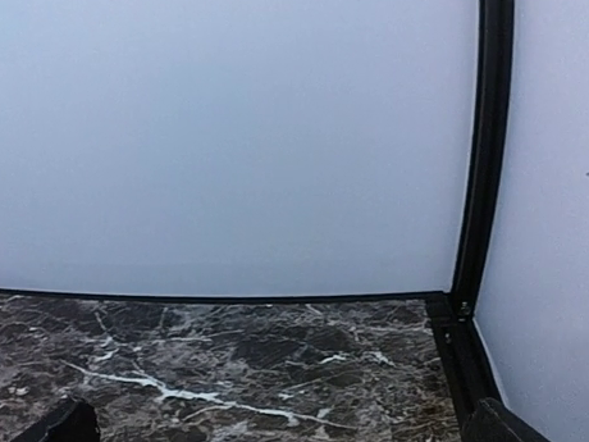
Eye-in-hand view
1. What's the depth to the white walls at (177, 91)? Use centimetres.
around 44.8 cm
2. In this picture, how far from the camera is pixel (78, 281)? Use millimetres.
around 571 mm
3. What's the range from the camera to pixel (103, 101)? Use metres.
around 0.453 m
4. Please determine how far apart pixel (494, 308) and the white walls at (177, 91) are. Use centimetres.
around 43.4 cm
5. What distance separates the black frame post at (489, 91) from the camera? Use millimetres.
around 414 mm
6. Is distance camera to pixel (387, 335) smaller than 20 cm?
no
